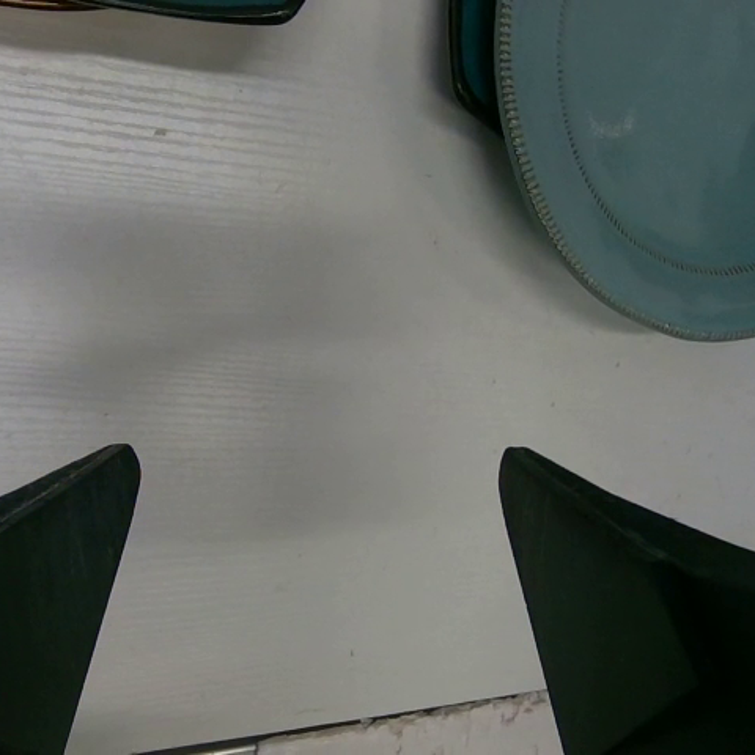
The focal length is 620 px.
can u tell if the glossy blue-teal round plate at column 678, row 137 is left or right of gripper My answer: right.
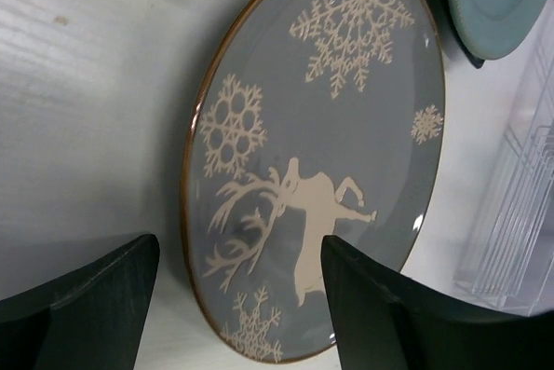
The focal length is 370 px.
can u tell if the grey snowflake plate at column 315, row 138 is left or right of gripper My answer: right.
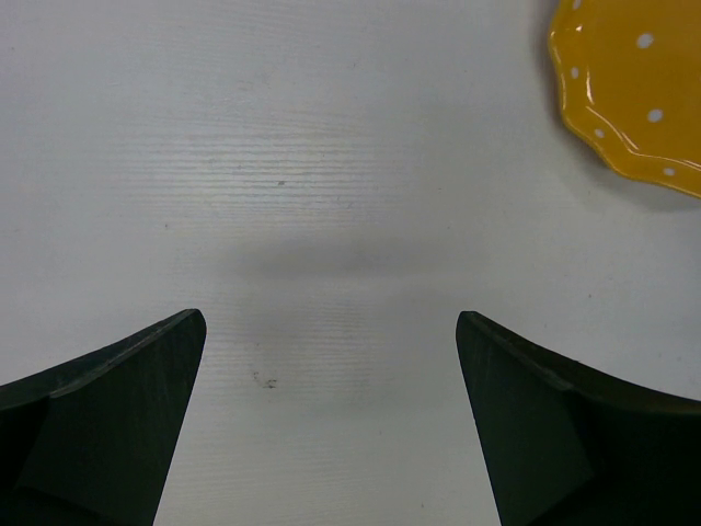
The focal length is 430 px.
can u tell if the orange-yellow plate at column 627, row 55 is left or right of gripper My answer: right.
